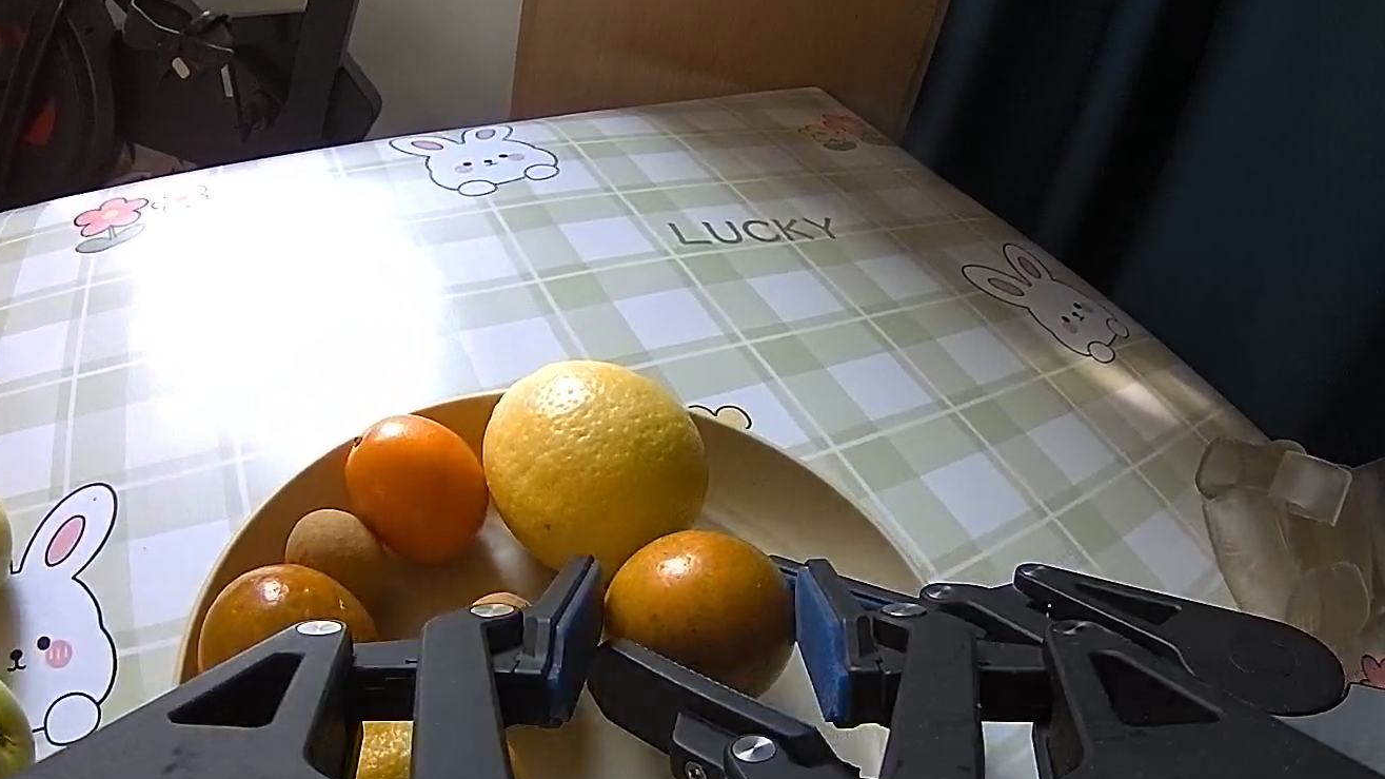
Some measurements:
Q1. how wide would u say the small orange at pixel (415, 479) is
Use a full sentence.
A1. A gripper closing on the small orange at pixel (415, 479) needs an opening of about 4.0cm.

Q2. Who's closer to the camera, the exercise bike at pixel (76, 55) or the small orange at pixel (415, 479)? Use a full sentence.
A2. For the exercise bike at pixel (76, 55) versus the small orange at pixel (415, 479), closer to the camera is the small orange.

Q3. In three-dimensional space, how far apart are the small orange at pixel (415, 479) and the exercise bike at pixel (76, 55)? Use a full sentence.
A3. A string stretched from the small orange at pixel (415, 479) to the exercise bike at pixel (76, 55) would measure 103.1cm.

